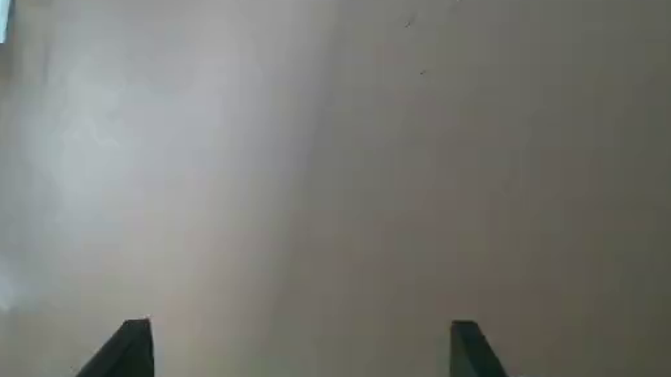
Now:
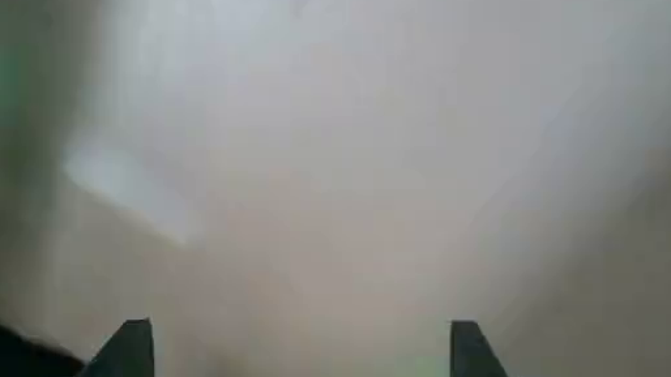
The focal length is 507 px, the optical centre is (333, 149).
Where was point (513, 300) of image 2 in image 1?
[264, 257]
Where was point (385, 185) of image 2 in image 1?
[144, 200]
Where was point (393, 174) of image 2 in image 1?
[145, 189]
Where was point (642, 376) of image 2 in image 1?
[372, 281]
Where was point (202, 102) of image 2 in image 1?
out of view
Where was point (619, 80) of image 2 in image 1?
[255, 74]
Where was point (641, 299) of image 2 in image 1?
[341, 220]
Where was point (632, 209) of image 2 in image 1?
[304, 157]
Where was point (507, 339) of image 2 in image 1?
[274, 291]
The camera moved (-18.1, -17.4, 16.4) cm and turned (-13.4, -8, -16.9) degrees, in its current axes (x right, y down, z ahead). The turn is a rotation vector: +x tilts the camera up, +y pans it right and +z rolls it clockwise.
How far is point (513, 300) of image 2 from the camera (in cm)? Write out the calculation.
In image 1: (264, 257)
Lens distortion: small
Without the rotation = (264, 257) rotated by (13.4, 8, 16.9) degrees = (325, 124)
Parallax in x = 325 - 513 = -188 px
Pixels from centre = 325 - 333 = -8 px
Depth = (focal length * move right - pixels from centre * move ahead) / parallax = (507 * (-18.1) - (-8) * 16.4) / (-188) = (-9176.7 - (-131.2)) / (-188) = -9045.5 / (-188) = 48.1 cm
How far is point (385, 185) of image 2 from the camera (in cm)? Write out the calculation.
In image 1: (144, 200)
Lens distortion: small
Without the rotation = (144, 200) rotated by (13.4, 8, 16.9) degrees = (229, 37)
Parallax in x = 229 - 385 = -156 px
Pixels from centre = 229 - 333 = -104 px
Depth = (focal length * move right - pixels from centre * move ahead) / parallax = (507 * (-18.1) - (-104) * 16.4) / (-156) = (-9176.7 - (-1705.6)) / (-156) = -7471.1 / (-156) = 47.9 cm
